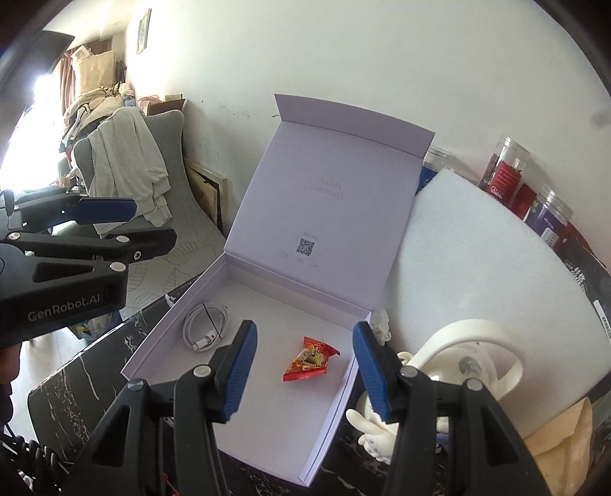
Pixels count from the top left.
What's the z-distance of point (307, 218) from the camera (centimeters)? About 30.5 cm from the camera.
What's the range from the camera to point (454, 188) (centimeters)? Roughly 23.5 cm from the viewpoint.
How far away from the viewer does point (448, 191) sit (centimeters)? That's 24.2 cm.
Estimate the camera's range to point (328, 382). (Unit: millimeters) 267 mm or so.
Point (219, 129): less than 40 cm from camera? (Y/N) N
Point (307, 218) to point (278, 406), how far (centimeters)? ~24.0 cm
